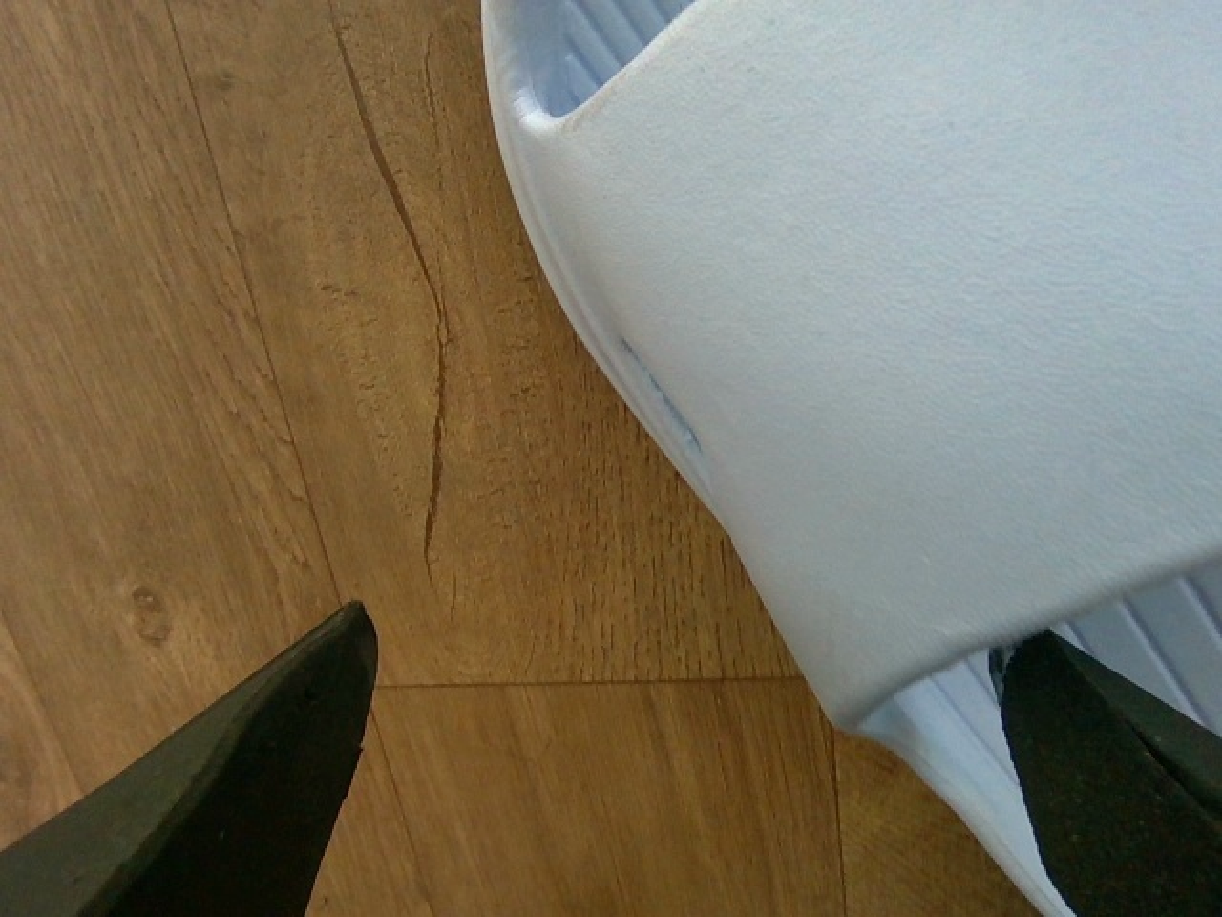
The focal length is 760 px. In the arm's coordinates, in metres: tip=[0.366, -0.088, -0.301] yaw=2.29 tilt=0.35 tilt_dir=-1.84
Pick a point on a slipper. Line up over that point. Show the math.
Slipper: at (917, 325)
Where the gripper would land: (701, 523)
Gap right in the picture ≈ 0.022 m
Gap up in the picture ≈ 0.042 m
Picture right, in the arm's axes = (cos(yaw), sin(yaw)) = (cos(2.29), sin(2.29)) = (-0.659, 0.752)
Picture up, in the arm's axes = (-sin(yaw), cos(yaw)) = (-0.752, -0.659)
Move = gap right × picture right + gap up × picture up = 0.022 × (-0.659, 0.752) + 0.042 × (-0.752, -0.659) = (-0.046, -0.011) m
Target = tip + move = (0.366, -0.088) + (-0.046, -0.011) = (0.320, -0.099) m
Length of the move = √((-0.046)² + (-0.011)²) = 0.047 m
Lined up to begin with (within 0.02 m)? 0.047 ≥ 0.02, so no
